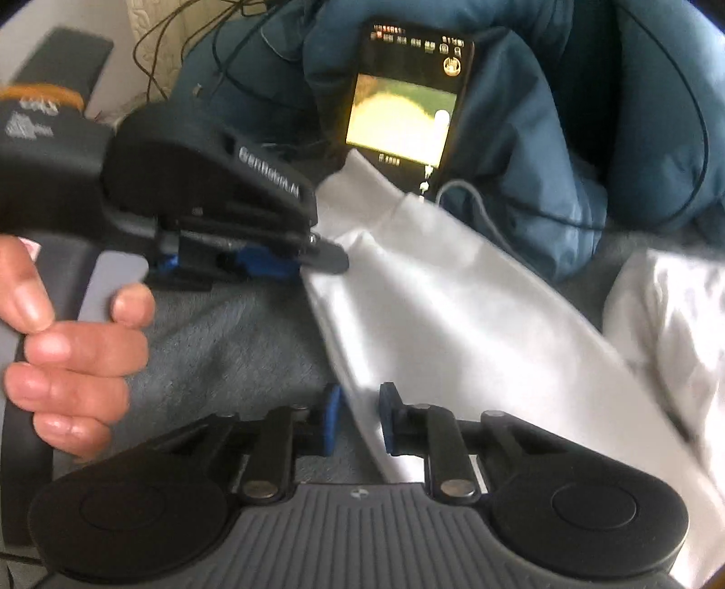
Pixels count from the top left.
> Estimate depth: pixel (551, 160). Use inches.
About 7.0 inches
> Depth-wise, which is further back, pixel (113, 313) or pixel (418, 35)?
Pixel (418, 35)
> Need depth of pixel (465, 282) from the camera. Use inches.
About 7.2 inches
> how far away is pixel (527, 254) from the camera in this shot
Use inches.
About 7.9 inches
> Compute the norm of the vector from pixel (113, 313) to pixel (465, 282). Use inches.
About 6.6 inches
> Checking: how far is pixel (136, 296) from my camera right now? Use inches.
About 3.8 inches
